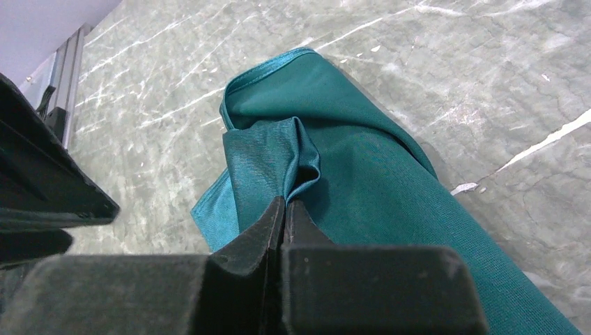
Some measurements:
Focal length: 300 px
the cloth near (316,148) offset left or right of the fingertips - right: 1.4 cm
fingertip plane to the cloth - 3.0 cm
